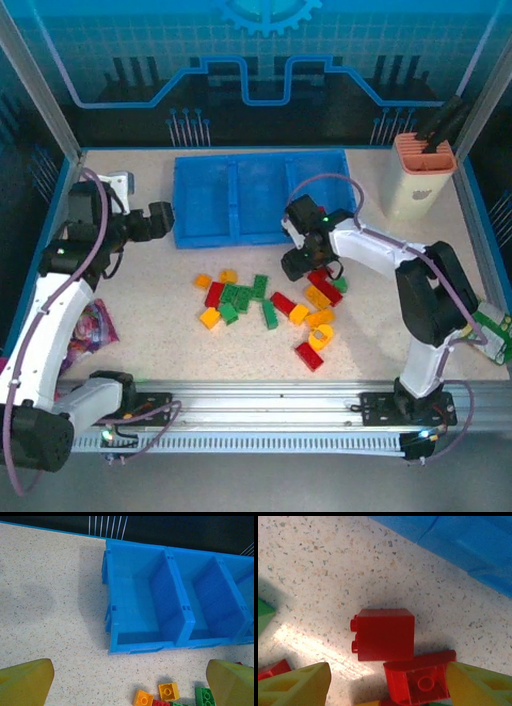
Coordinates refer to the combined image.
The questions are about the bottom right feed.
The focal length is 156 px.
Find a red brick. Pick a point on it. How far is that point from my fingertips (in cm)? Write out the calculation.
Where the fingertips would meet: at (387, 670), depth ~ 9.3 cm
Red brick: at (383, 635), depth ~ 10.4 cm
Forward = object depth - fingertip depth = 10.4 - 9.3 = 1.1 cm
Right of the fingertips ~ -0.3 cm
Down from the fingertips ~ -1.9 cm
Total distance = sqrt(forward**2 + right**2 + down**2) = sqrt(1.1**2 + (-0.3)**2 + (-1.9)**2) = 2.2 cm
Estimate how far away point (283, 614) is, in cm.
13.0
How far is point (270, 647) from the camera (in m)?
0.135
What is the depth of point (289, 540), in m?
0.120
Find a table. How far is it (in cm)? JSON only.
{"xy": [318, 563], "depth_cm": 12.3}
